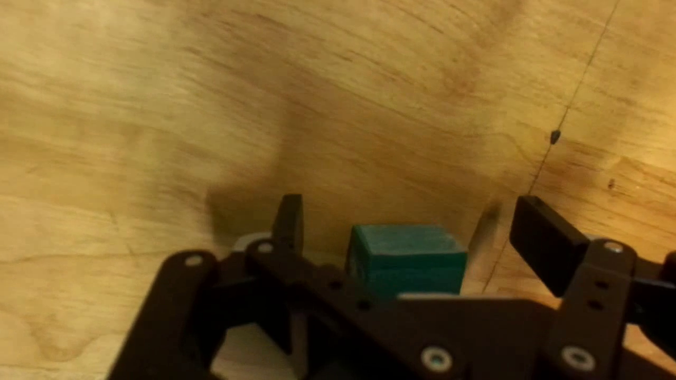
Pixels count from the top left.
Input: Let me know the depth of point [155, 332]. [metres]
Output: Point [155, 332] sits about 0.081 m away.
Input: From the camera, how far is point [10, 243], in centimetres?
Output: That's 13.9 cm.
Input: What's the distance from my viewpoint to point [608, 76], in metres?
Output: Depth: 0.167 m.
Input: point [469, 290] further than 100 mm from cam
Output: yep
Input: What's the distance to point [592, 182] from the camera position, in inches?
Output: Looks like 7.1 in.
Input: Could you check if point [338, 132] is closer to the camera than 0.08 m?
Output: nope
